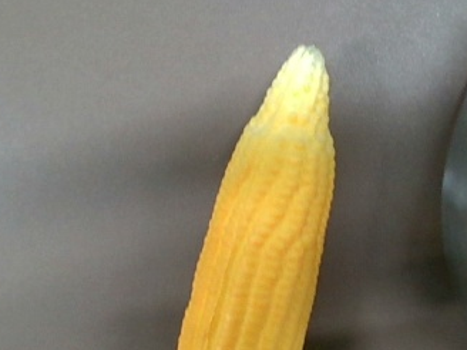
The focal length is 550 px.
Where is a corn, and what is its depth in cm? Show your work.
Position in the image: (258, 266)
Endpoints: (197, 271), (313, 300)
Apparent size = √((313 - 197)² + (300 - 271)²) = 120 px
Real size ≈ 4.6 cm
Distance from the camera = focal length × real size / apparent size = 550 × 4.6 / 120 = 21.1 cm
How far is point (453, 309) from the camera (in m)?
0.243
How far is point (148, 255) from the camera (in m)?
0.245
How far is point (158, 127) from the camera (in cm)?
23.0
